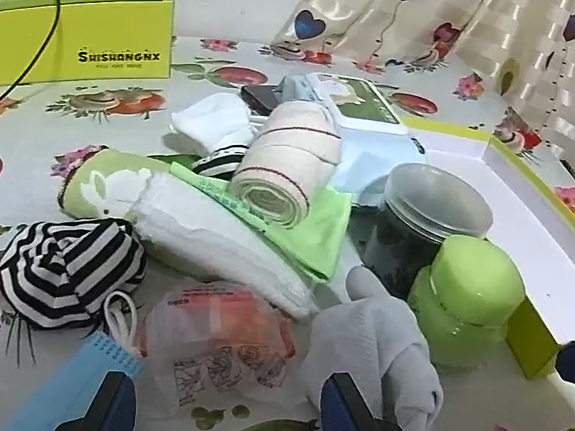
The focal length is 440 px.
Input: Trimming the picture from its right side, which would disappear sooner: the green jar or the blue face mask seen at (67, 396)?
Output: The green jar.
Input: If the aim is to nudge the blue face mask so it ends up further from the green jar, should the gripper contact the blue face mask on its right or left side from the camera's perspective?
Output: Right.
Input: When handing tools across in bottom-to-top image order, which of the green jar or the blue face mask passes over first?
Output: The blue face mask.
